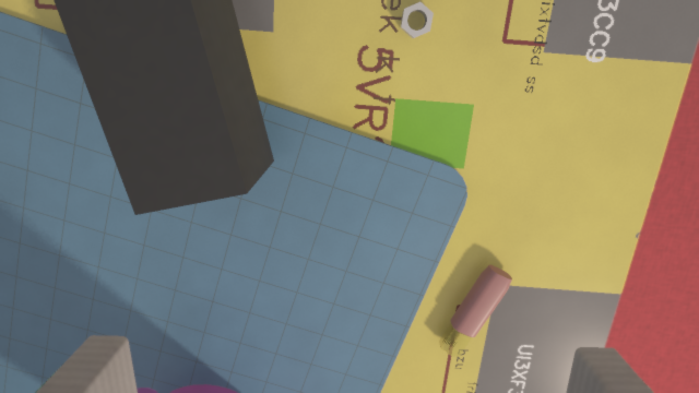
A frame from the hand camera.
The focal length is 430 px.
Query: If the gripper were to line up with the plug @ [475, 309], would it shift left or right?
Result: Right, judging by the image.
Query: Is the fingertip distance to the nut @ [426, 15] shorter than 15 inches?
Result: Yes.
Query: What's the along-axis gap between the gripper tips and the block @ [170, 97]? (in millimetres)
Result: The block @ [170, 97] is 68 millimetres ahead.
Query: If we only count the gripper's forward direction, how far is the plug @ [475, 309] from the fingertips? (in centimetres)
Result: Approximately 11.1 centimetres.
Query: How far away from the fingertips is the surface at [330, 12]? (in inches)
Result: Distance is 6.1 inches.
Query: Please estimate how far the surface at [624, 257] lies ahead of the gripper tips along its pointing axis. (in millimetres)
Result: 122 millimetres or so.
